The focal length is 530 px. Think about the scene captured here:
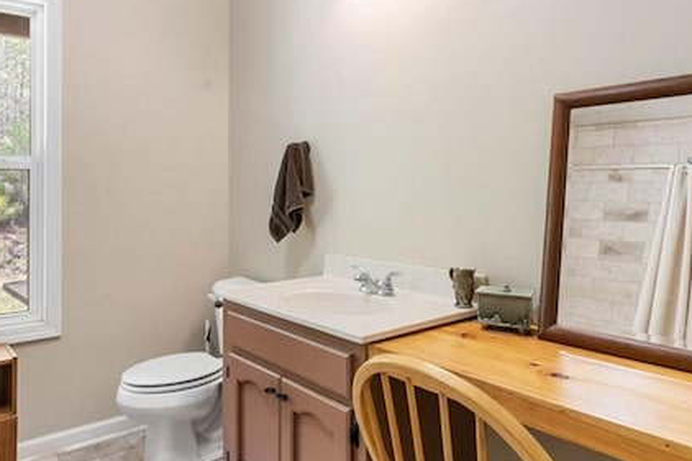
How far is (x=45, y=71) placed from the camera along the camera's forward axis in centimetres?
232

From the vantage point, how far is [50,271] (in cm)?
240

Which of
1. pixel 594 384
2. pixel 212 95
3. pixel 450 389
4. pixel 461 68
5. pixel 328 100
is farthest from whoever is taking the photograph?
pixel 212 95

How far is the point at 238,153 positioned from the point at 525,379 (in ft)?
6.90

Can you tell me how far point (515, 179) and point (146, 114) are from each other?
1.88 meters

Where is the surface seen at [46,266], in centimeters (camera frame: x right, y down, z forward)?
(-142, 17, 240)

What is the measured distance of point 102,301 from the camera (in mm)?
2580

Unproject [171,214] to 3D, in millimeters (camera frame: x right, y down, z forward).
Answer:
(-952, -90, 2794)

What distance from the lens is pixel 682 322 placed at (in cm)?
135

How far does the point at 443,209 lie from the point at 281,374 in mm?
804

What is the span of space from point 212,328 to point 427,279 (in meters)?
1.48

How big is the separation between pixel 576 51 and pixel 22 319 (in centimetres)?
252

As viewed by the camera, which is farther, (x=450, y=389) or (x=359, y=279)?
(x=359, y=279)

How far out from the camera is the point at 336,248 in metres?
2.35

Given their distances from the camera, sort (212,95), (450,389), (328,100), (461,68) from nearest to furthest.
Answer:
(450,389) → (461,68) → (328,100) → (212,95)

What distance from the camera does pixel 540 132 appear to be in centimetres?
167

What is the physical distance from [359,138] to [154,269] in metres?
1.35

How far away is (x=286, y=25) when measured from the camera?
8.26ft

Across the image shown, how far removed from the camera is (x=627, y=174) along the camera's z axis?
4.80 ft

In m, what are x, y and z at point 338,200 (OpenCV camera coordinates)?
(-0.04, -0.13, 2.33)

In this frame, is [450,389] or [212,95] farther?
[212,95]

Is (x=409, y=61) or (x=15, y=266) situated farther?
(x=15, y=266)

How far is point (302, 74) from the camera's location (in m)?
2.46
